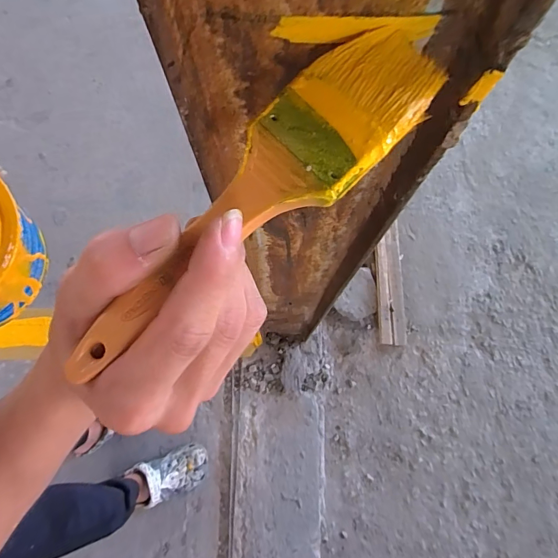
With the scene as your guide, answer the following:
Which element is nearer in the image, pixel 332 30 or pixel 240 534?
pixel 332 30

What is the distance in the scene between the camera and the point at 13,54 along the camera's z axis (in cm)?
142.1

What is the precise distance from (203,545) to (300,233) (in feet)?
3.32

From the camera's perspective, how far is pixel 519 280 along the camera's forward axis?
4.053 ft

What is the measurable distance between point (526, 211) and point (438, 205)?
27.9cm

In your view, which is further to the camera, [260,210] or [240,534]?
[240,534]

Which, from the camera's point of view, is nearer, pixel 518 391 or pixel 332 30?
pixel 332 30

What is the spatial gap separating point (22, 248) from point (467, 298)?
4.008 feet

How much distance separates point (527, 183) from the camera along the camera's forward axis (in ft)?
4.33

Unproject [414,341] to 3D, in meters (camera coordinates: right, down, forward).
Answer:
(0.403, 0.185, 1.191)

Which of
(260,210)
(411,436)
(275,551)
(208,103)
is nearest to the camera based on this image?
(260,210)

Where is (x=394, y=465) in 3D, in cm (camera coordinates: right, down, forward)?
(32.4, 52.4, 111.7)

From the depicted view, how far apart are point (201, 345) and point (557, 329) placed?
135.7cm

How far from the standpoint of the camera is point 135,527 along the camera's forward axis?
104.3 centimetres

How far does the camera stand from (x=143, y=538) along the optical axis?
1.03m

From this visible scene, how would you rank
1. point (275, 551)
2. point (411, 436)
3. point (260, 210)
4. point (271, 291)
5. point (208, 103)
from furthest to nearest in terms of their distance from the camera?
point (411, 436), point (275, 551), point (271, 291), point (208, 103), point (260, 210)

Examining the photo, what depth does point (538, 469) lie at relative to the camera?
1101mm

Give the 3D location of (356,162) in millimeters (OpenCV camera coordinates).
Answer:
(29, -43, 149)

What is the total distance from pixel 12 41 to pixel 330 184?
1829mm

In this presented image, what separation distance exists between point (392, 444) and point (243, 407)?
0.44 metres

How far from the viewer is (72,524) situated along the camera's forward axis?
0.66 metres

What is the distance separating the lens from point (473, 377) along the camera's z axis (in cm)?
115.9

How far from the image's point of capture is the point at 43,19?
1.49 meters
